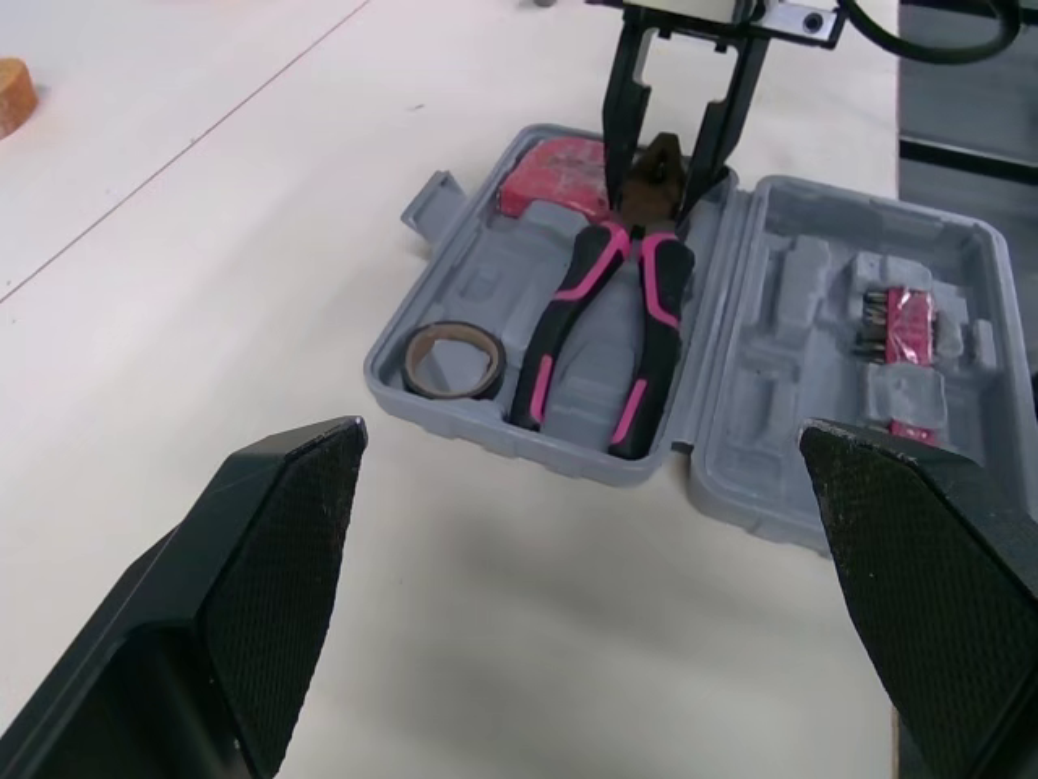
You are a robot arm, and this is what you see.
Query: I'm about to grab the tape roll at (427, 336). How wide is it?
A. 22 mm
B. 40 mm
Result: B.
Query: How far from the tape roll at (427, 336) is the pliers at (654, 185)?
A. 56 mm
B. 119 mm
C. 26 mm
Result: B.
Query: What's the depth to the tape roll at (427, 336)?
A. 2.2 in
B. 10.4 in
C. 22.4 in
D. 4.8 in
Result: B.
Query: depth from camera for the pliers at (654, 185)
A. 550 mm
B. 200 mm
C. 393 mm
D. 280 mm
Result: D.
